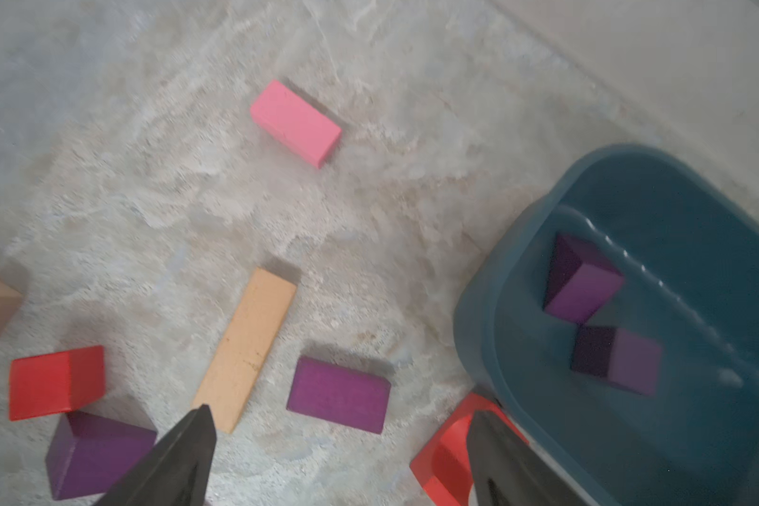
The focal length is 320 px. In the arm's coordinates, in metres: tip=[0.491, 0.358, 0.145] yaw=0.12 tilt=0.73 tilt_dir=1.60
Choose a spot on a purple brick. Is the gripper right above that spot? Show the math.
Purple brick: pixel (338, 394)
Going straight down, the gripper lands at: (331, 369)
Offset right in the image ~ 0.005 m
Offset up in the image ~ -0.014 m
Image right, in the arm's axes = (cos(yaw), sin(yaw)) = (cos(0.12), sin(0.12)) = (0.993, 0.120)
Image up, in the arm's axes = (-sin(yaw), cos(yaw)) = (-0.120, 0.993)
Move = offset right * image right + offset up * image up = 0.005 * (0.993, 0.120) + (-0.014) * (-0.120, 0.993) = (0.007, -0.013) m
New position = tip + move = (0.491, 0.358) + (0.007, -0.013) = (0.498, 0.345) m
Length of the move = sqrt(0.007**2 + (-0.013)**2) = 0.015 m
Lined up (within 0.02 m)? 0.015 < 0.02, so yes
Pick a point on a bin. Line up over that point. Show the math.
Bin: pixel (489, 295)
Going straight down, the gripper lands at: (331, 369)
Offset right in the image ~ 0.076 m
Offset up in the image ~ 0.038 m
Image right, in the arm's axes = (cos(yaw), sin(yaw)) = (cos(0.12), sin(0.12)) = (0.993, 0.120)
Image up, in the arm's axes = (-sin(yaw), cos(yaw)) = (-0.120, 0.993)
Move = offset right * image right + offset up * image up = 0.076 * (0.993, 0.120) + 0.038 * (-0.120, 0.993) = (0.071, 0.047) m
New position = tip + move = (0.491, 0.358) + (0.071, 0.047) = (0.562, 0.405) m
Length of the move = sqrt(0.071**2 + 0.047**2) = 0.085 m
Lined up already (within 0.02 m)? 0.085 >= 0.02, so no
